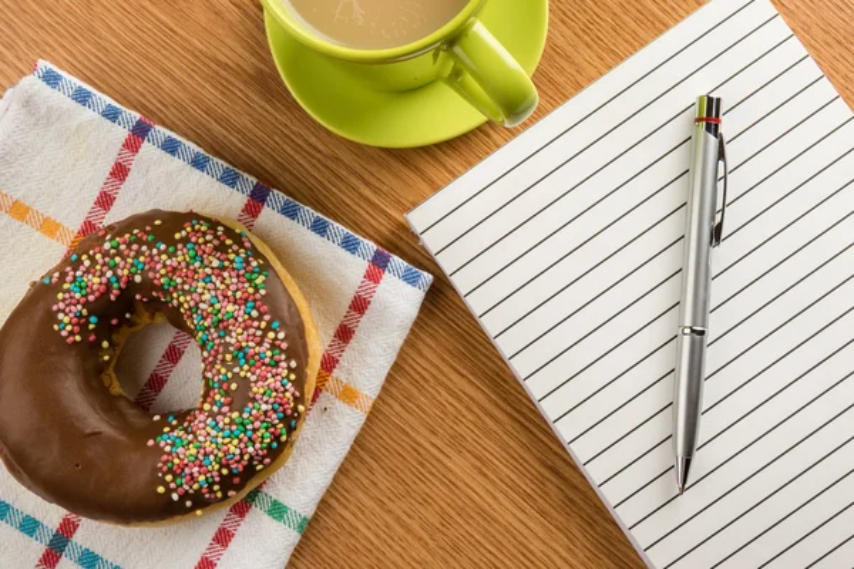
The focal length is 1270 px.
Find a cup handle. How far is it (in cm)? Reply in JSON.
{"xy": [490, 77], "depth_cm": 37.7}
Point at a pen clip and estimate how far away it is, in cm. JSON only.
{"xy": [725, 188], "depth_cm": 44.6}
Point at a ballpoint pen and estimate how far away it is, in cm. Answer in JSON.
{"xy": [696, 280], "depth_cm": 44.6}
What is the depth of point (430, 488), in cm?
46.1
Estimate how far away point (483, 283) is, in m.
0.455
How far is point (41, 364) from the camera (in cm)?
43.8
